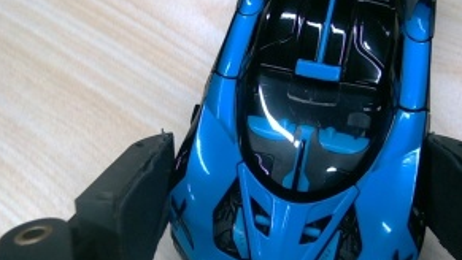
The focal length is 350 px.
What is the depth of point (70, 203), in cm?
11.7
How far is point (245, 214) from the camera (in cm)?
7.9
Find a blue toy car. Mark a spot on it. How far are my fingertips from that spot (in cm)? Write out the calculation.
Where the fingertips would meet: pixel (293, 157), depth: about 11.2 cm
Blue toy car: pixel (297, 216), depth: about 7.7 cm
Forward = object depth - fingertip depth = 7.7 - 11.2 = -3.5 cm
Right of the fingertips: about -0.2 cm
Down from the fingertips: about 1.1 cm
Straight-line distance = sqrt(forward^2 + right^2 + down^2) = sqrt((-3.5)^2 + (-0.2)^2 + 1.1^2) = 3.7 cm
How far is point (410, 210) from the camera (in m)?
0.078
